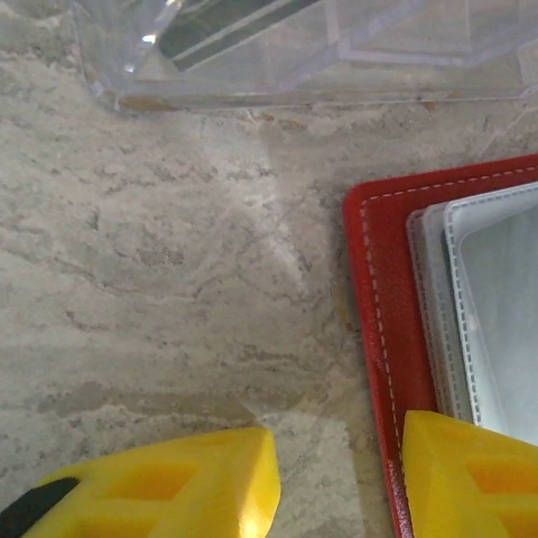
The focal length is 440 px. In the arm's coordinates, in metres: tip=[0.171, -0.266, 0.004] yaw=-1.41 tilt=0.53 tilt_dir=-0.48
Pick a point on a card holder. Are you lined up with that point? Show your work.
Card holder: pixel (381, 291)
Going straight down, the gripper lands at: (328, 432)
Gap right in the image ≈ 0.009 m
Gap up in the image ≈ 0.030 m
Image right, in the arm's axes = (cos(yaw), sin(yaw)) = (cos(-1.41), sin(-1.41)) = (0.160, -0.987)
Image up, in the arm's axes = (-sin(yaw), cos(yaw)) = (0.987, 0.160)
Move = gap right * image right + gap up * image up = 0.009 * (0.160, -0.987) + 0.030 * (0.987, 0.160) = (0.031, -0.004) m
Target = tip + move = (0.171, -0.266) + (0.031, -0.004) = (0.202, -0.270) m
Length of the move = sqrt(0.031^2 + (-0.004)^2) = 0.031 m
Lined up (within 0.02 m)? 0.031 >= 0.02, so no
